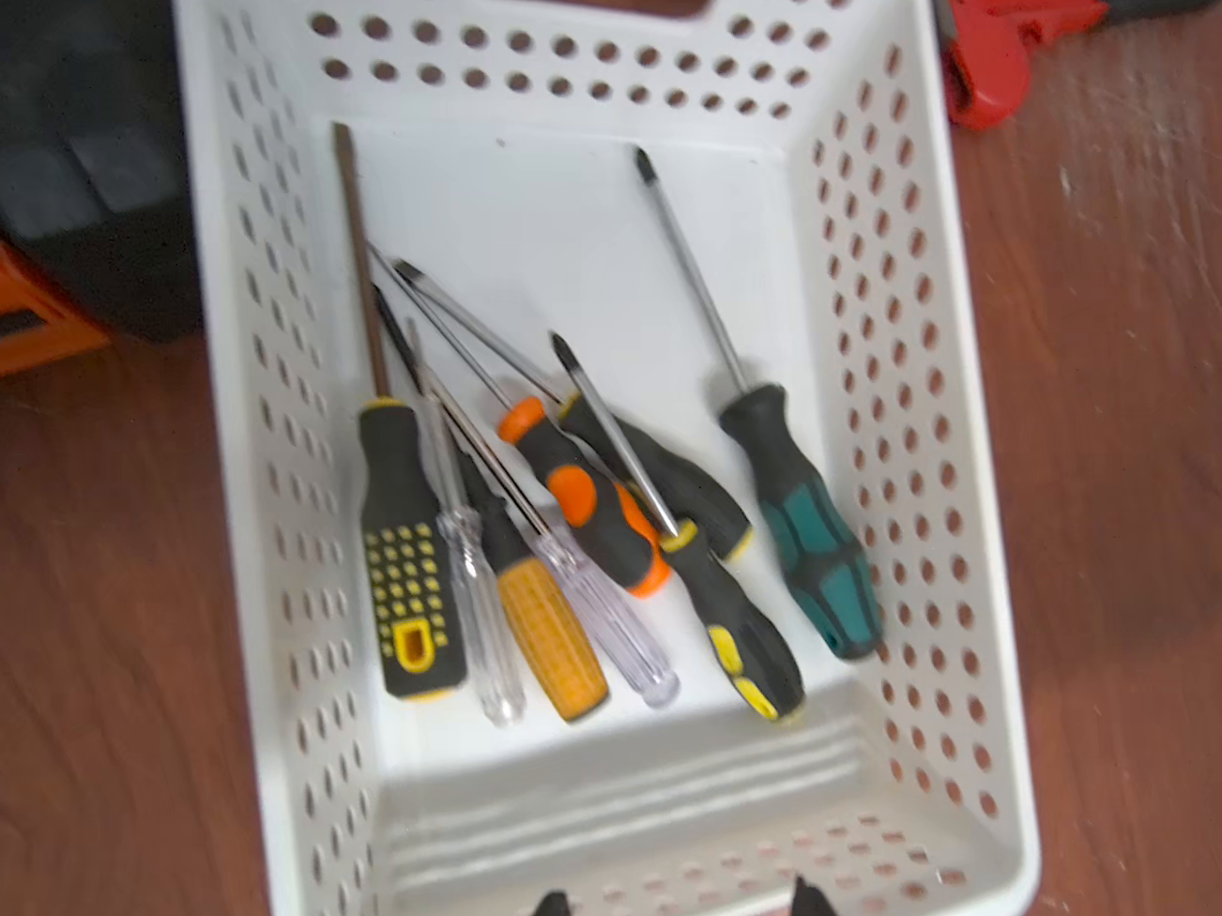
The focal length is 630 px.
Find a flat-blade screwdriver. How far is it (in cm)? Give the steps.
Location: (817, 544)
Edges: (718, 416), (782, 389)
Size in the image = √((782 - 718)² + (416 - 389)²) = 69 px
True size ≈ 2.7 cm
Distance from the camera = focal length × true size / size in the image = 630 × 2.7 / 69 = 24.7 cm
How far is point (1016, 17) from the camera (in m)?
0.30
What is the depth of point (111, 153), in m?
0.14
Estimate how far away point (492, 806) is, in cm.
23.1
